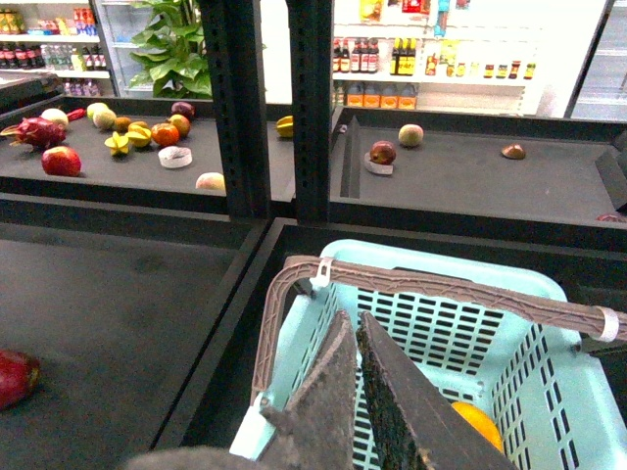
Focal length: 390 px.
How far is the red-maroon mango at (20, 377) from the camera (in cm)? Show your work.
Actual size ≈ 6.5 cm
Edges: (20, 352), (20, 400)
Apparent size = 400 - 352 = 48 px
Depth = focal length × actual size / apparent size = 390 × 6.5 / 48 = 52.8 cm
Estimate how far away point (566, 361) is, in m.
0.372
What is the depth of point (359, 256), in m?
0.517
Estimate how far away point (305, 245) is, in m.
0.832
